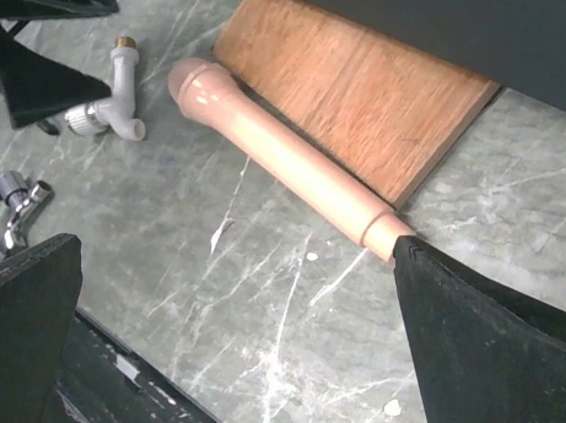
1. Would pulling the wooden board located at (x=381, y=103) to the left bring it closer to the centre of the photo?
yes
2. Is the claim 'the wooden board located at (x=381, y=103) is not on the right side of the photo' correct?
no
